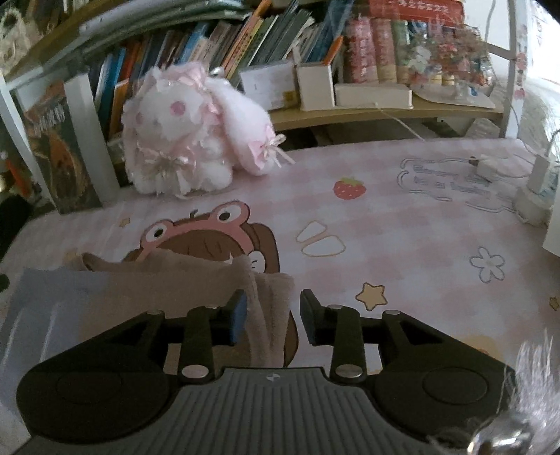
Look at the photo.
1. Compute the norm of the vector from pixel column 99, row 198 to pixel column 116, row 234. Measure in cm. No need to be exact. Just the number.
10
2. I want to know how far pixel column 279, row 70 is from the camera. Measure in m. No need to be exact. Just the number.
0.35
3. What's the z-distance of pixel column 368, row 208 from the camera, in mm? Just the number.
263
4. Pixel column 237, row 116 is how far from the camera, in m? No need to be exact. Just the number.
0.28
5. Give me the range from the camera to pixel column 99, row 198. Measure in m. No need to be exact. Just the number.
0.36
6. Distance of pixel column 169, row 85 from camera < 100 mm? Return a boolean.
False
